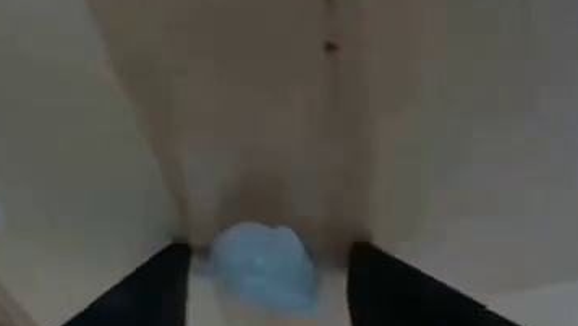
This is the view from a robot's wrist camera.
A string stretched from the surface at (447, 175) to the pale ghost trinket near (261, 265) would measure 3.6 centimetres.
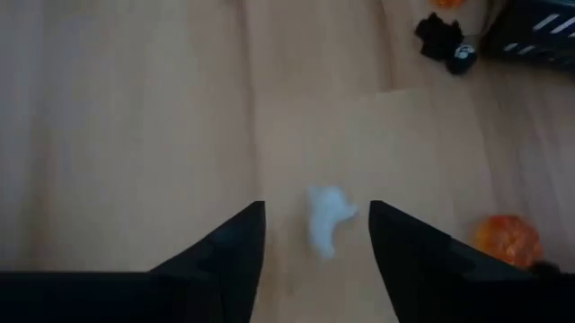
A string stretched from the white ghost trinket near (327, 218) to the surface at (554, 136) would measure 11.8 centimetres.
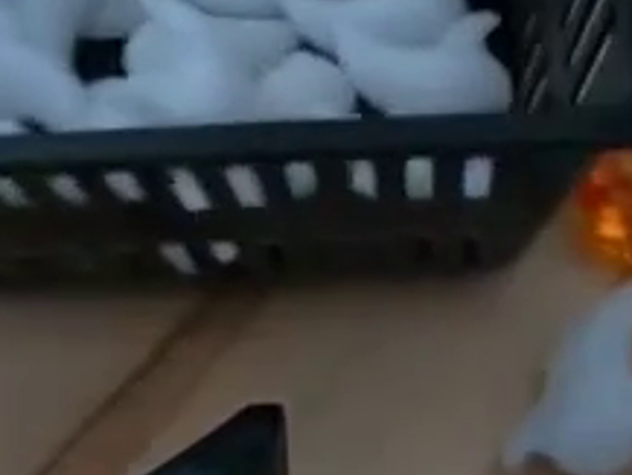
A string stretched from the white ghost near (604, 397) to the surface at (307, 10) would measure 8.3 centimetres.
